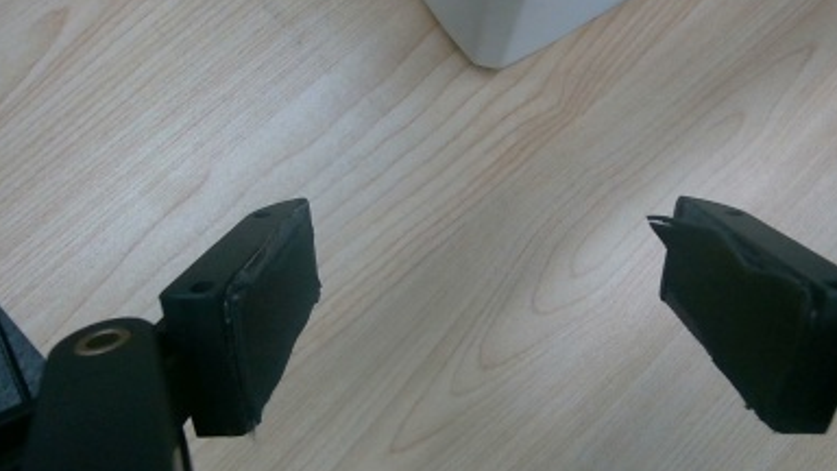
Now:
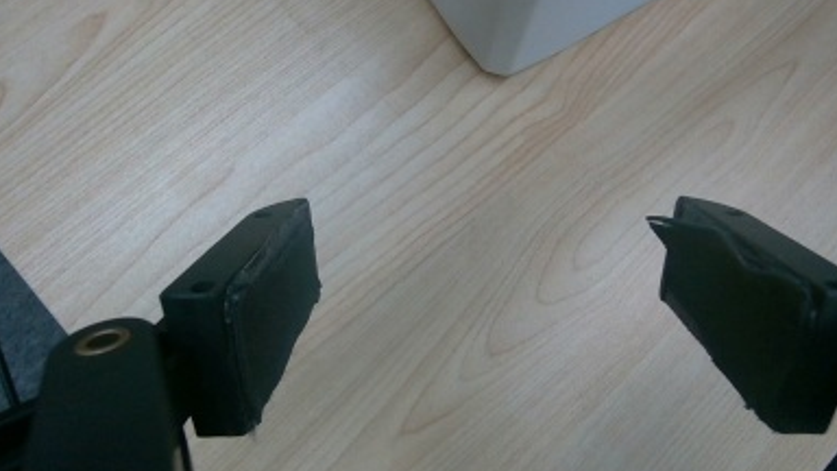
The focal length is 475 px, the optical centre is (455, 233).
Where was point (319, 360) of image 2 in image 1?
[303, 377]
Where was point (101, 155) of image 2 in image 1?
[68, 164]
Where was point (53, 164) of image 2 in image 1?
[18, 174]
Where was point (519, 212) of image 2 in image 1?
[513, 216]
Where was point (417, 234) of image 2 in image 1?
[404, 242]
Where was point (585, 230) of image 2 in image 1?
[583, 234]
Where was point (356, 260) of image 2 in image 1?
[340, 271]
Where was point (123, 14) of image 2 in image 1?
[86, 9]
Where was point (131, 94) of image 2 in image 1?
[98, 97]
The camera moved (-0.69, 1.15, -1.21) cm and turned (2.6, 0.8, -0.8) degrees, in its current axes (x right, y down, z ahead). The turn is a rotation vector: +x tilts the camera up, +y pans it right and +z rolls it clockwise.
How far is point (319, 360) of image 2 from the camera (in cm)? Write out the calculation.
Same point in image 1: (303, 377)
Lens distortion: small
With the camera's turn undone = (303, 377) rotated by (-2.6, -0.8, 0.8) degrees = (291, 399)
Shift in y = 399 − 360 = 39 px
Pixels from centre = 399 − 233 = 166 px
Depth = (focal length × move down − pixels from centre × move ahead) ÷ shift = (475 × 1.15 − 166 × (-1.21)) ÷ 39 = (546.25 − (-200.86)) ÷ 39 = 747.11 ÷ 39 = 19.2 cm
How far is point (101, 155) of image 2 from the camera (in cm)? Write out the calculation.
Same point in image 1: (68, 164)
Lens distortion: small
With the camera's turn undone = (68, 164) rotated by (-2.6, -0.8, 0.8) degrees = (60, 180)
Shift in x = 60 − 101 = -41 px
Pixels from centre = 60 − 455 = -395 px
Depth = (focal length × move right − pixels from centre × move ahead) ÷ shift = (475 × (-0.69) − (-395) × (-1.21)) ÷ (-41) = (-327.75 − 477.95) ÷ (-41) = -805.7 ÷ (-41) = 19.7 cm
